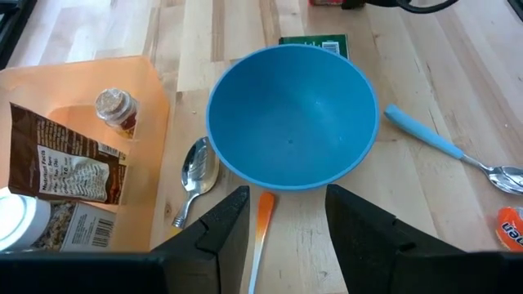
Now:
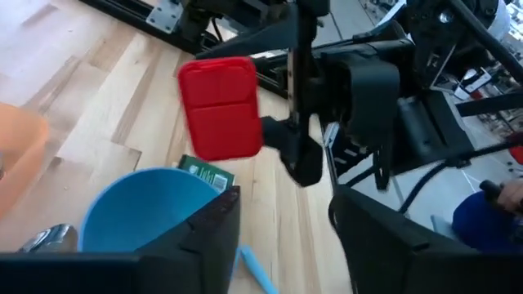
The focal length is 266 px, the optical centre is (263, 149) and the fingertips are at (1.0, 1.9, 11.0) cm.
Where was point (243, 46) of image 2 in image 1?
out of view
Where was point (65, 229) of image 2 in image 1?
[204, 140]
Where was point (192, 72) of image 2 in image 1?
out of view
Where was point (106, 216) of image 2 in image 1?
[227, 118]
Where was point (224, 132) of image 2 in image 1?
out of view
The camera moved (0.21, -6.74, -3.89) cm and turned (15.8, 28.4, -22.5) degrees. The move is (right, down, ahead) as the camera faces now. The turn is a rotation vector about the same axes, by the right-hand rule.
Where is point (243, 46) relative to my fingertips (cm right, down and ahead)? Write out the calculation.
Match in image 1: out of view, so can't triangulate
Estimated depth ≈ 19.2 cm
Right of the camera = (x − centre x) × depth ÷ focal length = (243 − 263) × 19.2 ÷ 266 = -1.4 cm
Down from the camera = (y − centre y) × depth ÷ focal length = (46 − 149) × 19.2 ÷ 266 = -7.4 cm
Offset = (right, down, depth) − fingertips = (-1.4, -7.4, 19.2) − (1.0, 1.9, 11.0) = (-2.4, -9.3, 8.2) cm
Would the fingertips close on that exact spot? no
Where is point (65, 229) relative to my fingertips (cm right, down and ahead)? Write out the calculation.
Match in image 1: (204, 140)
Lens distortion: small
Corrected for the turn = (204, 140) rotated by (-15.8, -28.4, 22.5) degrees = (28, 161)
Shift in y = 161 − 229 = -68 px
Pixels from centre = 161 − 149 = 12 px
Depth = (focal length × move down − pixels from centre × move ahead) ÷ shift = (266 × (-6.74) − 12 × (-3.89)) ÷ (-68) = (-1792.84 − (-46.68)) ÷ (-68) = -1746.16 ÷ (-68) = 25.7 cm
Right of the camera ≈ -19.5 cm
Down from the camera ≈ 7.9 cm
Offset = (right, down, depth) − fingertips = (-19.5, 7.9, 25.7) − (1.0, 1.9, 11.0) = (-20.5, 6.0, 14.7) cm
Would the fingertips close on that exact spot? no
